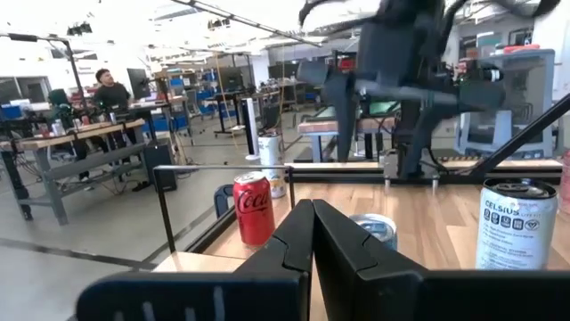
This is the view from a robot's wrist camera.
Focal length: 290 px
[request] In this image, is the white can seen at (515, 222) over 580 mm away from the camera? Format: JSON
[reply] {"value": false}
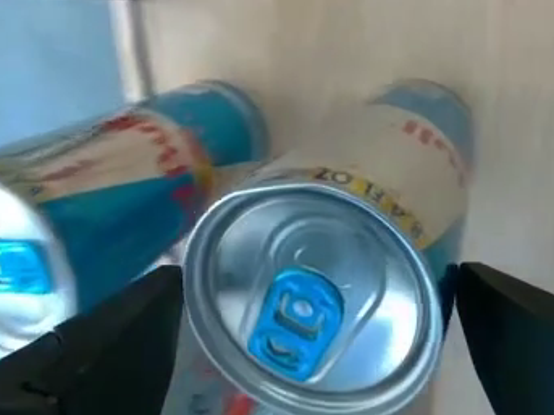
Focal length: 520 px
[request] In this image, is the silver can seen at (306, 307) over 180 mm away from the camera? Format: JSON
[reply] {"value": false}
